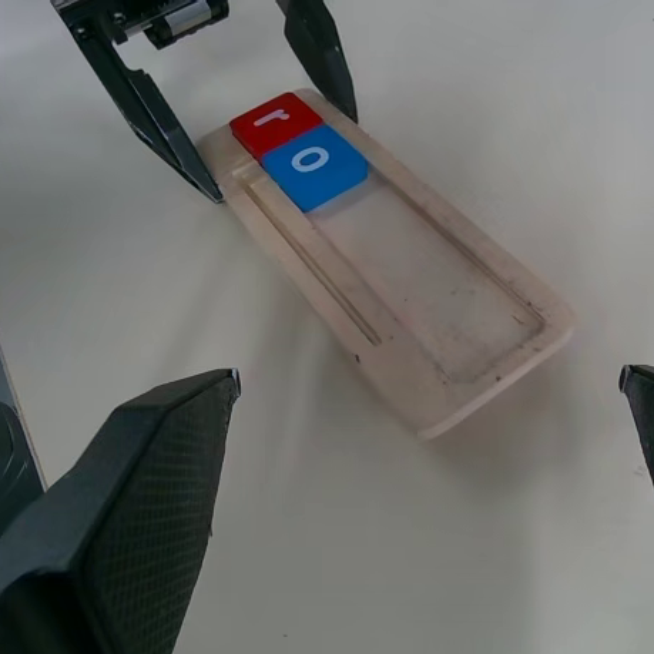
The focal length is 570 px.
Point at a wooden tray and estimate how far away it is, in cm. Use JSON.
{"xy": [436, 312], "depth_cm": 19.3}
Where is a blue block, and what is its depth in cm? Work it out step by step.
Location: (317, 167)
Edge pixels: (280, 186), (351, 146)
Size in the image = sqrt((351 - 280)^2 + (186 - 146)^2) = 81 px
Actual size: about 3.4 cm
Distance = focal length * actual size / size in the image = 570 * 3.4 / 81 = 23.9 cm
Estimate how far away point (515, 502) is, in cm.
16.6
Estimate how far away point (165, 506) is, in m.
0.07
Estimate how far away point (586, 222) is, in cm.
22.8
